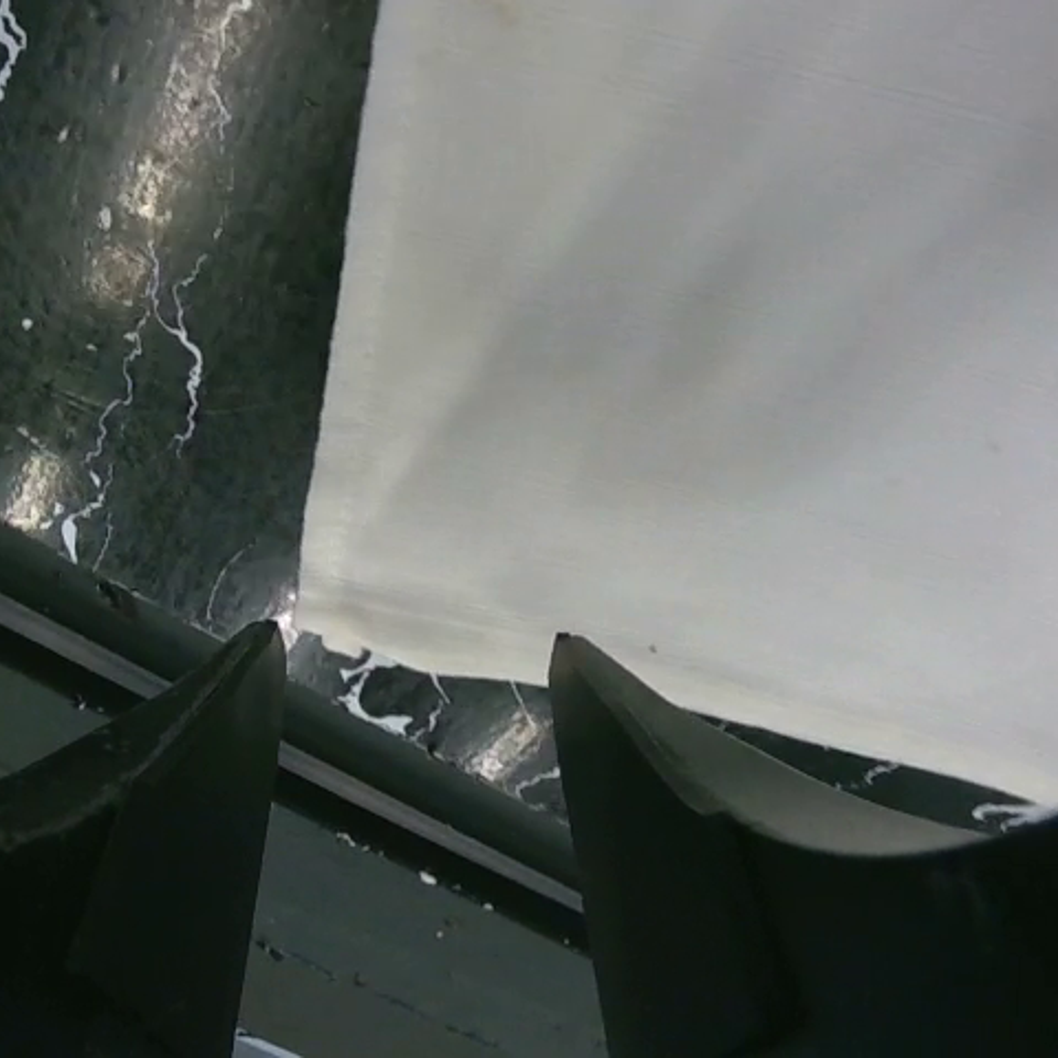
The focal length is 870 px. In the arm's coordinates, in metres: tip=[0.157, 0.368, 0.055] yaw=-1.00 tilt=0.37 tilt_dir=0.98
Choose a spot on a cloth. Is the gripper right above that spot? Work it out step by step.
Cloth: pixel (721, 384)
Where the gripper would land: (438, 536)
Gap right in the image ≈ 0.053 m
Gap up in the image ≈ 0.035 m
Image right, in the arm's axes = (cos(yaw), sin(yaw)) = (cos(-1.00), sin(-1.00)) = (0.540, -0.841)
Image up, in the arm's axes = (-sin(yaw), cos(yaw)) = (0.841, 0.540)
Move = gap right × image right + gap up × image up = 0.053 × (0.540, -0.841) + 0.035 × (0.841, 0.540) = (0.058, -0.026) m
Target = tip + move = (0.157, 0.368) + (0.058, -0.026) = (0.215, 0.342) m
Distance to move = √(0.058² + (-0.026)²) = 0.064 m
Lined up (within 0.02 m)? 0.064 ≥ 0.02, so no
